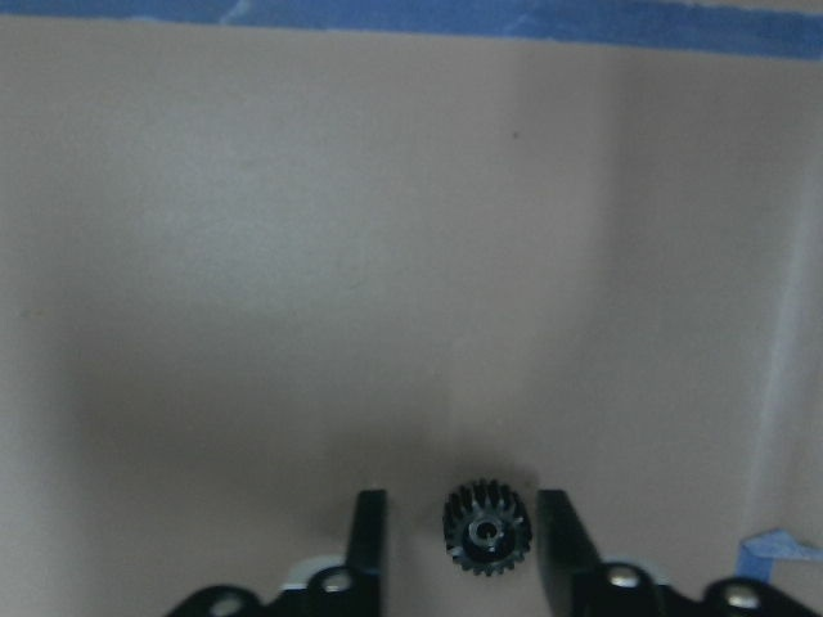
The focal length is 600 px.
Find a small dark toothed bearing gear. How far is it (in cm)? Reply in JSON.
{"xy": [486, 530], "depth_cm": 15.4}
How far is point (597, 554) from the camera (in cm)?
12.2
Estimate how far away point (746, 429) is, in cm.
15.4
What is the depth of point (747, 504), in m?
0.158
